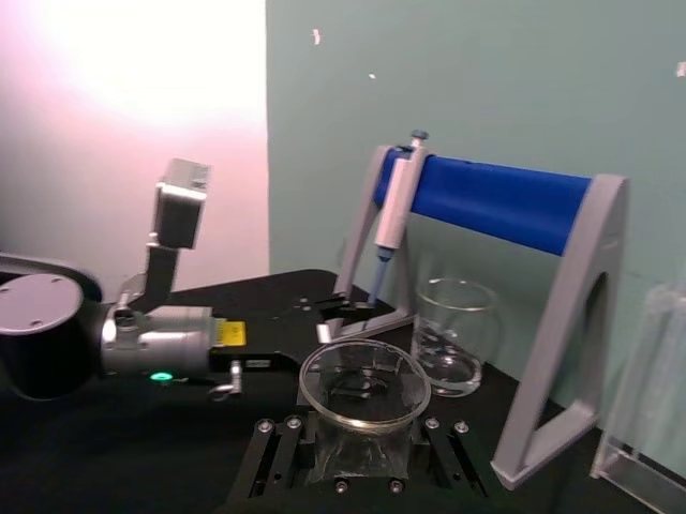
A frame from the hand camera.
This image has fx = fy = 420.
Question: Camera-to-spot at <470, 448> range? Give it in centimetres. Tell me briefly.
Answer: Estimated at 14.1 centimetres.

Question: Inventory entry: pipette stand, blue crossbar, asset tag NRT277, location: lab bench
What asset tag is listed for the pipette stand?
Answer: NRT277

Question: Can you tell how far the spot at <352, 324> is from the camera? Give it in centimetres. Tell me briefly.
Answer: About 61.6 centimetres from the camera.

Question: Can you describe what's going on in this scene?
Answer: A robot arm stands at the left of a black work surface, reaching toward a pipette that hangs on a grey stand with a blue crossbar. Two clear glass containers sit nearby, one of them at the front between dark gripper parts. Behind everything is a wall that is pale on the left and grey-green on the right.

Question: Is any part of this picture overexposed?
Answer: Yes, the wall at the upper left is washed out to bright white with a pinkish tint around it.

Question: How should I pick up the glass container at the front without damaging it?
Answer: Hold it gently but securely around its sides, keep it upright and avoid knocking the rim, since glass can chip or break.

